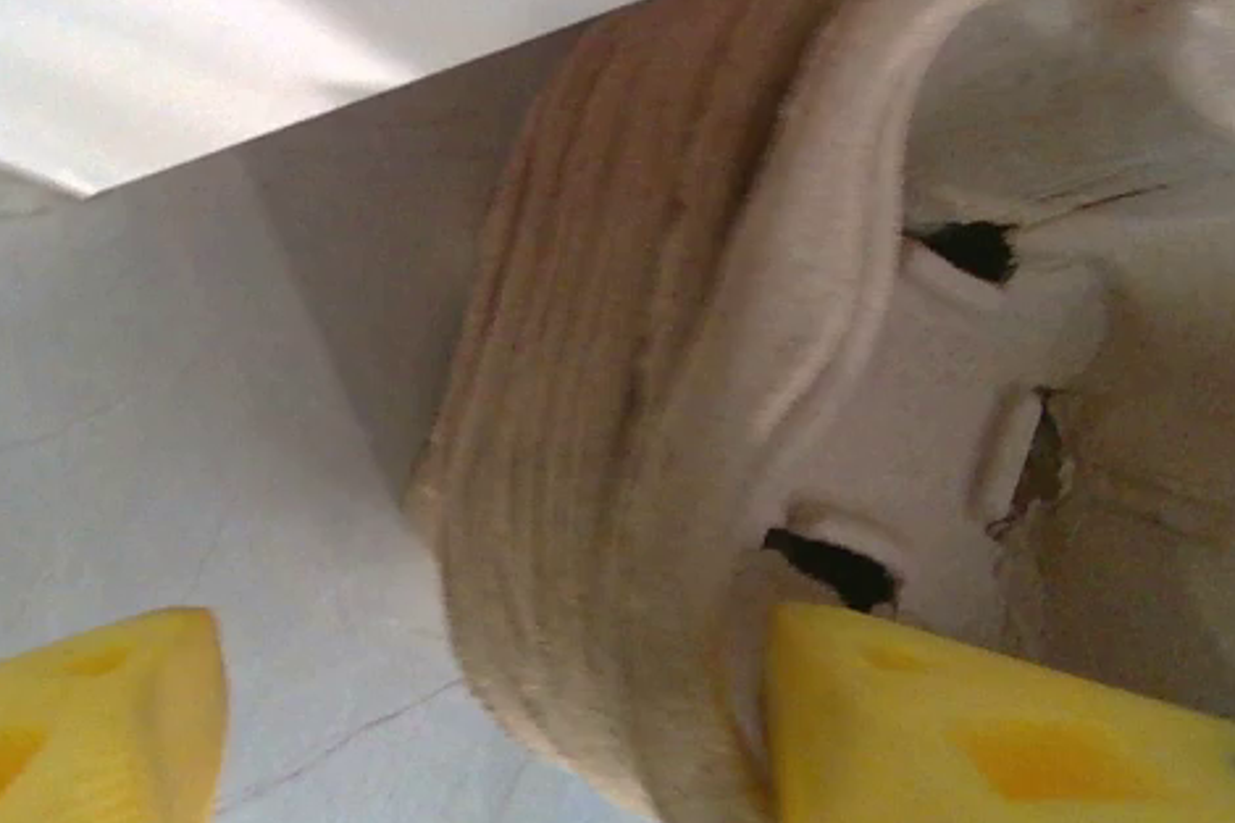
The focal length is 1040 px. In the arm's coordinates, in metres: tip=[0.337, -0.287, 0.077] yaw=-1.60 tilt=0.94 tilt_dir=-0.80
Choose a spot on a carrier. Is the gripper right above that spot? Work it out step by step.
Carrier: pixel (705, 508)
Where the gripper would land: (183, 597)
Error right in the picture ≈ 0.008 m
Error up in the picture ≈ 0.014 m
Picture right, in the arm's axes = (cos(yaw), sin(yaw)) = (cos(-1.60), sin(-1.60)) = (-0.029, -1.000)
Picture up, in the arm's axes = (-sin(yaw), cos(yaw)) = (1.000, -0.029)
Move = error right * picture right + error up * picture up = 0.008 * (-0.029, -1.000) + 0.014 * (1.000, -0.029) = (0.014, -0.008) m
New position = tip + move = (0.337, -0.287) + (0.014, -0.008) = (0.351, -0.295) m
Distance to move = sqrt(0.014^2 + (-0.008)^2) = 0.016 m
Lined up (within 0.02 m)? 0.016 < 0.02, so yes
